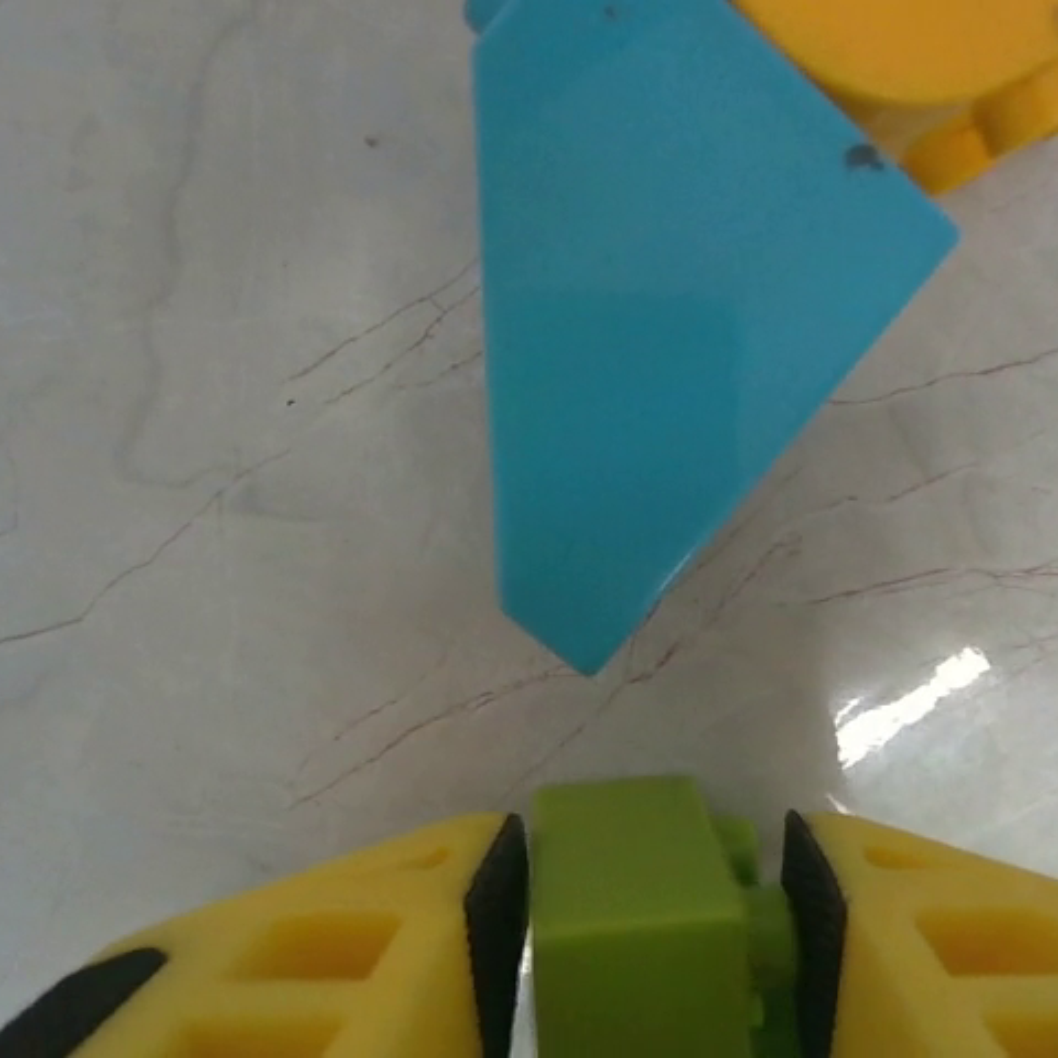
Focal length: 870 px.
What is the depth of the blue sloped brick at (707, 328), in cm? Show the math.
Physical span ≈ 3.2 cm
Edge pixels: (483, 339), (890, 320)
Span in the image = √((890 - 483)² + (339 - 320)²) = 407 px
Distance = focal length × physical span / span in the image = 870 × 3.2 / 407 = 6.8 cm
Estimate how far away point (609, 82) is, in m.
0.065
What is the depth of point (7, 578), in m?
0.094
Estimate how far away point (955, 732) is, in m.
0.108
